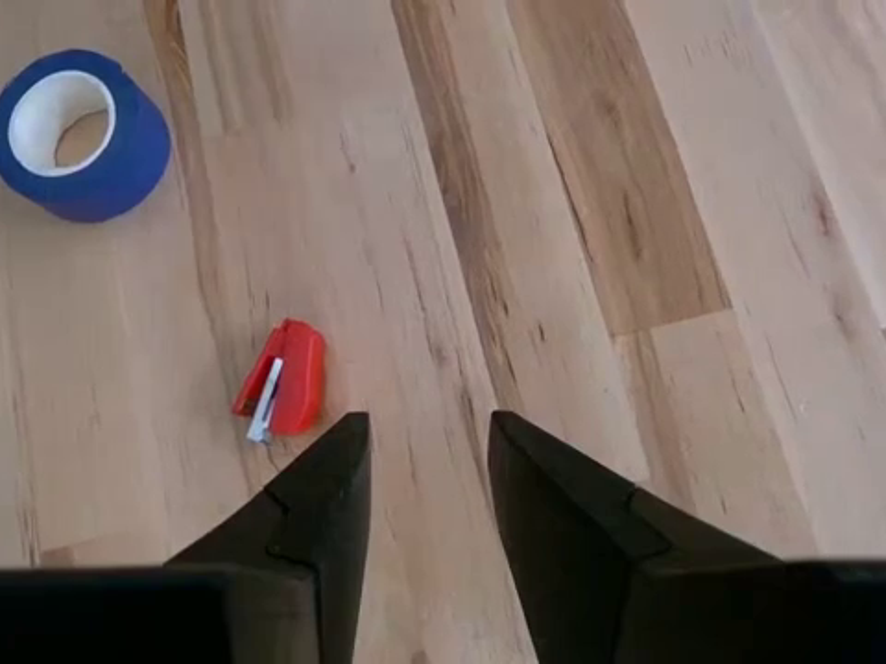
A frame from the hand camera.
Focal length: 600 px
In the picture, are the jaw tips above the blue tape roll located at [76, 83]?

No.

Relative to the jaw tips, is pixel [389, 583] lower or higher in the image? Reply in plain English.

In the image, pixel [389, 583] appears lower than the jaw tips.

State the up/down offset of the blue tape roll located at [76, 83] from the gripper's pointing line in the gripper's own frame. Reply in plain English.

In the eye-in-hand camera, the up/down gap between the gripper's aim and the blue tape roll is 65 mm up.

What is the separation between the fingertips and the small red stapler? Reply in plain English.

From the fingertips, the distance to the small red stapler comes to 106 mm.

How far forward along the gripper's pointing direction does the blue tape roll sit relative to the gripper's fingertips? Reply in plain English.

For the fingertips to be even with the blue tape roll, the arm must advance 155 mm.

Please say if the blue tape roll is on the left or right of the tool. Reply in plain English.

To center on the blue tape roll, the arm must translate left.

